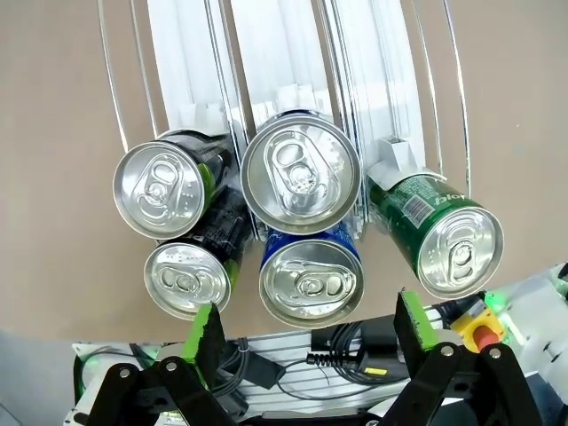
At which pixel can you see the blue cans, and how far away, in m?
(311, 280), 0.149 m

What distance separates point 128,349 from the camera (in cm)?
53.3

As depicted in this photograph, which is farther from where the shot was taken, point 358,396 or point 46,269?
point 358,396

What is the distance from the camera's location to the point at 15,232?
1.025ft

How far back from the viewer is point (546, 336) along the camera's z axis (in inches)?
14.53

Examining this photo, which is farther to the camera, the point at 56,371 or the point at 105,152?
the point at 56,371

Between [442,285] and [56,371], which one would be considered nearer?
[442,285]

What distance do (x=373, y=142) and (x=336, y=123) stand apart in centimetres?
3.4

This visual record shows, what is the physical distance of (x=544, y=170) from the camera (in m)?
0.27

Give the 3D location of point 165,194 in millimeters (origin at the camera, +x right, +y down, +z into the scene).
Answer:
(-59, -11, 155)

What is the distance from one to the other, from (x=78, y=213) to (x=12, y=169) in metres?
0.12

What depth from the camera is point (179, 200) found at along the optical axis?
0.511 feet

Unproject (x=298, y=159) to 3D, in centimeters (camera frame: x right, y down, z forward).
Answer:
(0.6, -2.4, 13.2)

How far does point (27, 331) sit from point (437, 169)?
1.991ft

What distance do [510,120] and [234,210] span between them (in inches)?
10.83

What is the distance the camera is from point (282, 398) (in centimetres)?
57.9

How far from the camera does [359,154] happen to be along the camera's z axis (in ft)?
0.85

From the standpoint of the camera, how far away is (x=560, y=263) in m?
0.30
